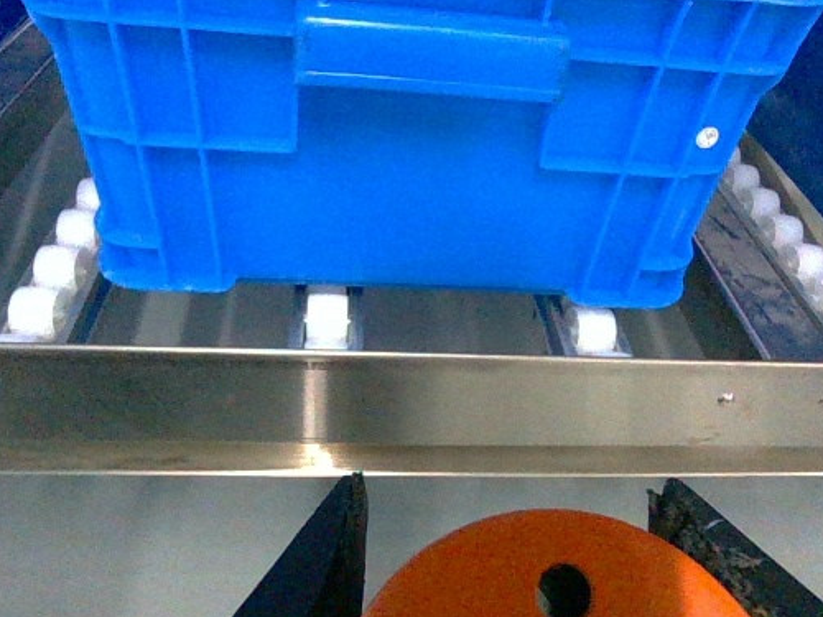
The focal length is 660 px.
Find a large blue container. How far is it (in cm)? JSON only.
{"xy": [511, 175], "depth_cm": 29.1}
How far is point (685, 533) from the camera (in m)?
0.085
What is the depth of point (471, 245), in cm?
31.9
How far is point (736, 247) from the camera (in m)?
0.427
